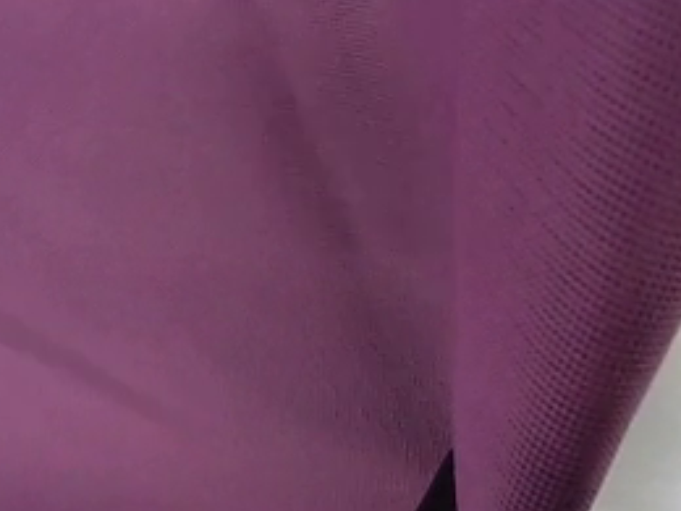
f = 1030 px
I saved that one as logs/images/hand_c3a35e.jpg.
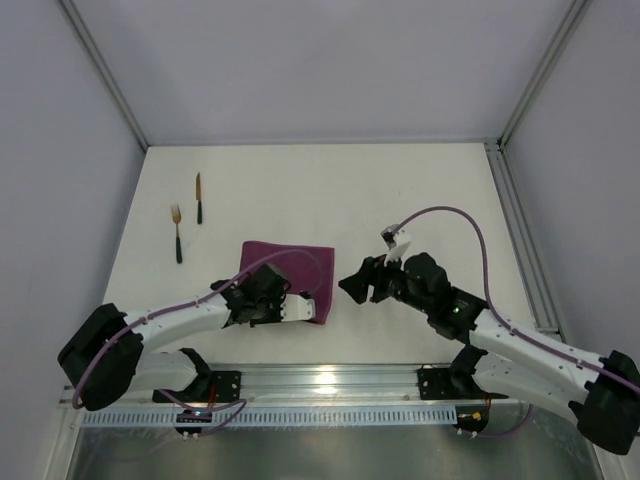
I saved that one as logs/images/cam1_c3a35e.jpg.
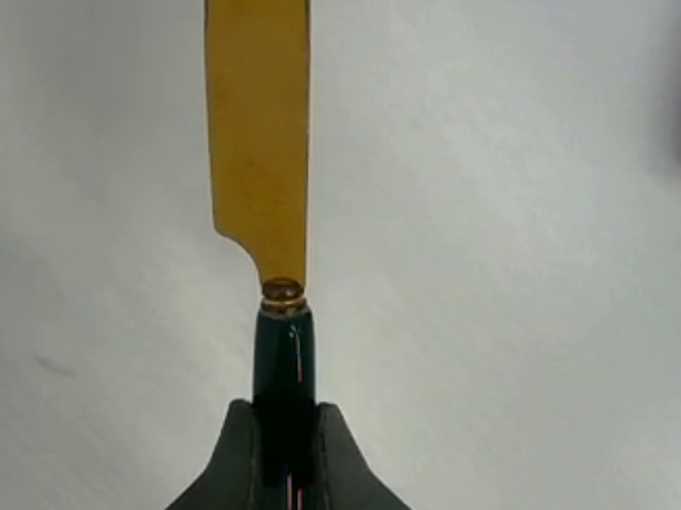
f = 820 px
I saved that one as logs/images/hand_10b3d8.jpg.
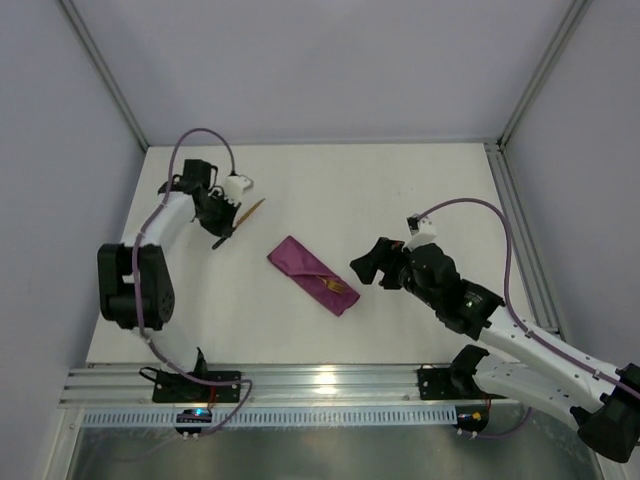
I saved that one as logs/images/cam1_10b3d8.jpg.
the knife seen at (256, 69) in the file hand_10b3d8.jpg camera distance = 12.3 cm
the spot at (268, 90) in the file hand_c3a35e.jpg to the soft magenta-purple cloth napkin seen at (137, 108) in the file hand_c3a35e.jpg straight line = 1.9 cm
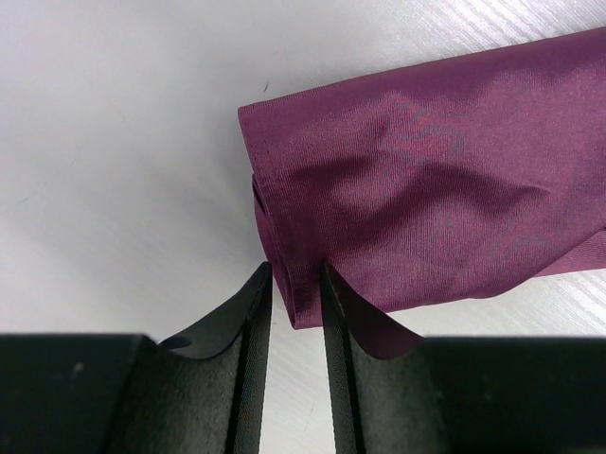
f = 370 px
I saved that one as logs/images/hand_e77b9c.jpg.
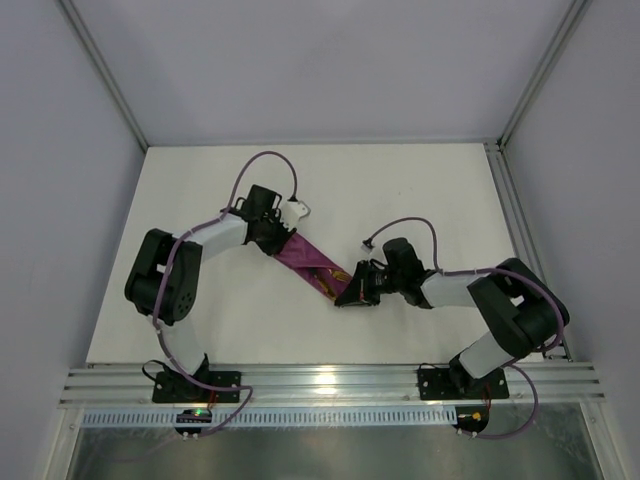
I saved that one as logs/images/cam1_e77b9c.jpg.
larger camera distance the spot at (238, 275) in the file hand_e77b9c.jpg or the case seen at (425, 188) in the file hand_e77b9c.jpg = The spot at (238, 275) in the file hand_e77b9c.jpg
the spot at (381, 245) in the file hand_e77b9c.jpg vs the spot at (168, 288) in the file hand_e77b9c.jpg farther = The spot at (168, 288) in the file hand_e77b9c.jpg
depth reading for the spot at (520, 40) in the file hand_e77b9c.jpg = 12.6 cm
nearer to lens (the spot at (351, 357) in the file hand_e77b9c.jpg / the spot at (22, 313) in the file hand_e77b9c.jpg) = The spot at (351, 357) in the file hand_e77b9c.jpg
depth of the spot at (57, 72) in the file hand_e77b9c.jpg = 13.7 cm
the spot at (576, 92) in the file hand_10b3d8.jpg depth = 20.8 cm
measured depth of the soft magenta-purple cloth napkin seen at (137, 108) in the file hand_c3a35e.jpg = 14.0 cm
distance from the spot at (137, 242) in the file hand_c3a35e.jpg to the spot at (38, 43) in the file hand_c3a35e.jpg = 2.9 cm
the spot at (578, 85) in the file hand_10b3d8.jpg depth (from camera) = 20.8 cm
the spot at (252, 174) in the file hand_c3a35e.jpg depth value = 13.9 cm
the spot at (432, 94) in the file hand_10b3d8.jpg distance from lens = 20.5 cm
